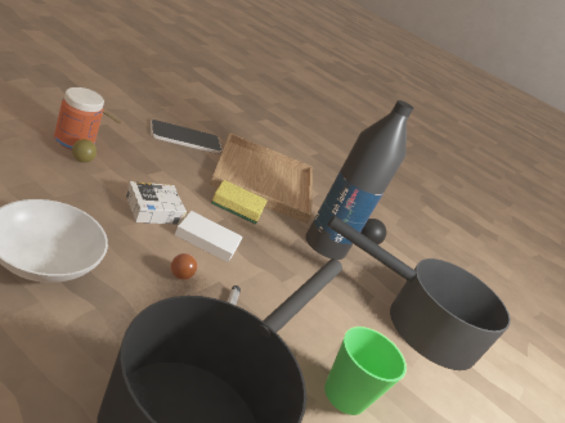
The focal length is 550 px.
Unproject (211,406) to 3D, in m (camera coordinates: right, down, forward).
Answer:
(-0.085, 0.233, 0.663)

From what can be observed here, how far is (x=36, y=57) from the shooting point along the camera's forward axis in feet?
4.09

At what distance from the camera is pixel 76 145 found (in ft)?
3.11

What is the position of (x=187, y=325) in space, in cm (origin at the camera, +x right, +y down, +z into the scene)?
(-11.5, 13.7, 66.1)

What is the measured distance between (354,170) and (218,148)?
37.3 cm

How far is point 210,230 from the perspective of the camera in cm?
92.7

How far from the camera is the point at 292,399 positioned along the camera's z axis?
611 mm

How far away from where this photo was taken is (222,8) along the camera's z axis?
235.5 centimetres

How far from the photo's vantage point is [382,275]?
1.08m

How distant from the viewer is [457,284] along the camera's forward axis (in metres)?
1.03

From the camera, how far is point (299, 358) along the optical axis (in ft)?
2.62

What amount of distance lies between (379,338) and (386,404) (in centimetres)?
10.1

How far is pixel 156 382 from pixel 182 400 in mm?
37

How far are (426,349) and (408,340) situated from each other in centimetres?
3.1

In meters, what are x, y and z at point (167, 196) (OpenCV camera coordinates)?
(-0.199, -0.027, 0.944)

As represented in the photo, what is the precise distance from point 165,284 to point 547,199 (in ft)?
5.04

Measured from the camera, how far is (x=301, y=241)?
1.06 m
